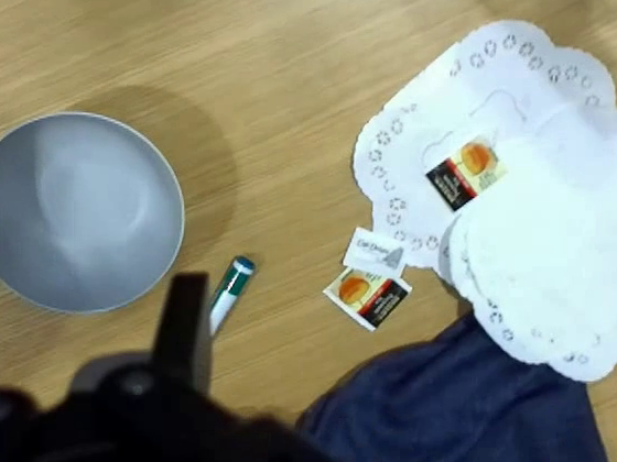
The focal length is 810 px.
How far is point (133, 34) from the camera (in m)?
0.673
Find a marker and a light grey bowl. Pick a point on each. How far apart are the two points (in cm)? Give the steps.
Marker: at (240, 268), depth ≈ 72.2 cm
Light grey bowl: at (74, 195), depth ≈ 69.9 cm
Offset in the image plane ≈ 15.7 cm
Depth offset = 72.2 − 69.9 = 2.3 cm
Total distance = √(offset in the image plane² + depth offset²) = √(15.7² + 2.3²) = 15.9 cm
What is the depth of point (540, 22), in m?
0.707
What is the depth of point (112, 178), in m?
0.699
